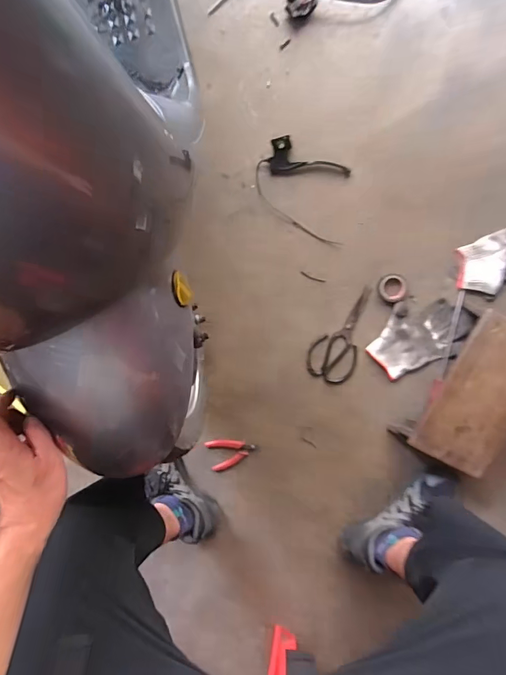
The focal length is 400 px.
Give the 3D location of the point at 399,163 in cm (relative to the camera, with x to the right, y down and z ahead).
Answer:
(30.8, -36.7, 84.8)

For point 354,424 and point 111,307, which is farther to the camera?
point 354,424

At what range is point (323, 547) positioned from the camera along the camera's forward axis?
3.149ft

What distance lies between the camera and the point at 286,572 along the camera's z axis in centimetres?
99.4

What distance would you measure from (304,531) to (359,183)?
2.632ft

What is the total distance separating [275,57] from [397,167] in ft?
1.15

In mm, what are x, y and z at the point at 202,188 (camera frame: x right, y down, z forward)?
(-108, -321, 870)

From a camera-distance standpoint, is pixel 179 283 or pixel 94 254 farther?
pixel 179 283

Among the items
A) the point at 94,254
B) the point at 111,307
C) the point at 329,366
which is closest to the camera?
the point at 94,254

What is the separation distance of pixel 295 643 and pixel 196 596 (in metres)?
0.26

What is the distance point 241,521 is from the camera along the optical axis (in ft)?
3.21

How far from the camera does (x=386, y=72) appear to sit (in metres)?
0.83

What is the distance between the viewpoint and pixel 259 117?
86.5cm

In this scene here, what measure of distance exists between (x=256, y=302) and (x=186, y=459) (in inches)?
16.03

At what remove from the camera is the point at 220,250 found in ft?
2.86

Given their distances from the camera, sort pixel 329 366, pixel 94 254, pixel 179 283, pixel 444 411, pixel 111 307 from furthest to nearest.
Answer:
pixel 329 366 → pixel 444 411 → pixel 179 283 → pixel 111 307 → pixel 94 254

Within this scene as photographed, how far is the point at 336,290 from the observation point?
2.924 feet

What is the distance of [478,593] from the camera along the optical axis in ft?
1.51

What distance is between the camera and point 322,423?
921 millimetres

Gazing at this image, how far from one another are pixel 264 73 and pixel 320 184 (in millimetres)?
262

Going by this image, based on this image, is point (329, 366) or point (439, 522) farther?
point (329, 366)

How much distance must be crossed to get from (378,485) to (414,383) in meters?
0.24

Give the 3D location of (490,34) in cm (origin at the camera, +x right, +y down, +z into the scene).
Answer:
(47.3, -60.6, 80.4)
